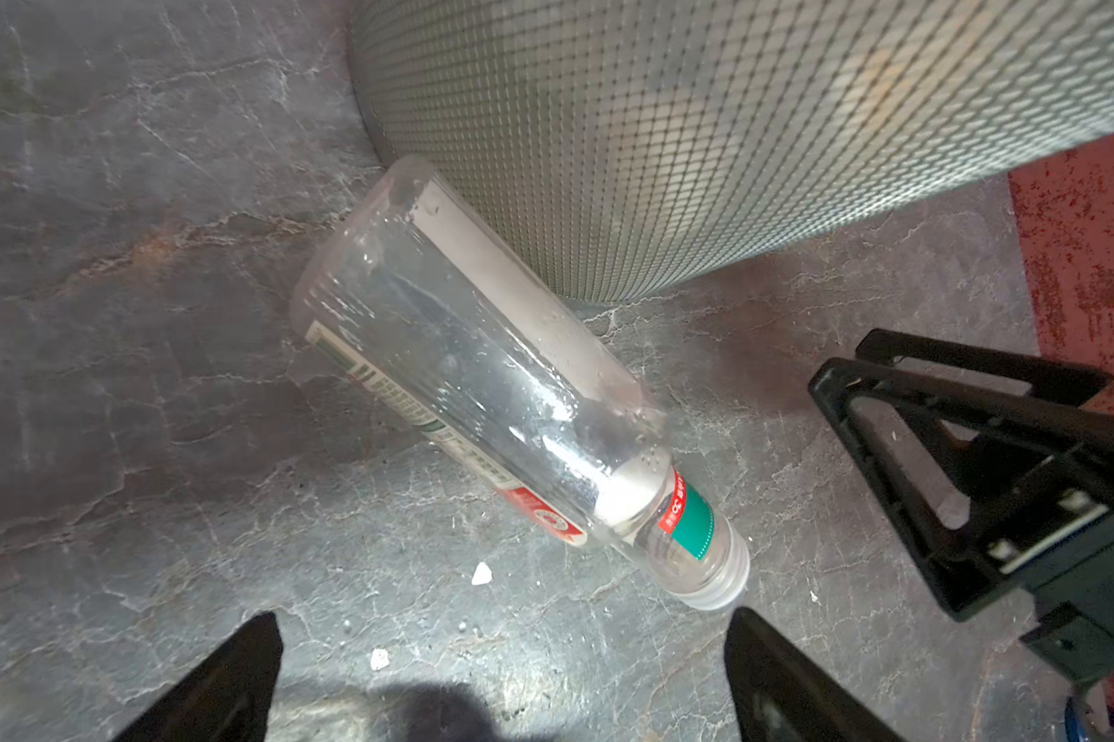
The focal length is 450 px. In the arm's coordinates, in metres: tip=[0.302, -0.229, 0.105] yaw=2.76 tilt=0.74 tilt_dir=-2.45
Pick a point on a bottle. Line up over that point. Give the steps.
Bottle: at (420, 302)
Spot straight below the gripper: (402, 555)
Error right in the picture ≈ -0.011 m (as if seen from straight overhead; perspective puts the point's pixel right of the landing spot)
Error up in the picture ≈ 0.078 m
Picture right, in the arm's axes = (cos(yaw), sin(yaw)) = (cos(2.76), sin(2.76)) = (-0.928, 0.372)
Picture up, in the arm's axes = (-sin(yaw), cos(yaw)) = (-0.372, -0.928)
Move = error right × picture right + error up × picture up = -0.011 × (-0.928, 0.372) + 0.078 × (-0.372, -0.928) = (-0.019, -0.076) m
Goal = tip + move = (0.302, -0.229) + (-0.019, -0.076) = (0.283, -0.305) m
Distance to move = √((-0.019)² + (-0.076)²) = 0.078 m
Lined up before moving (within 0.02 m)? 0.078 ≥ 0.02, so no
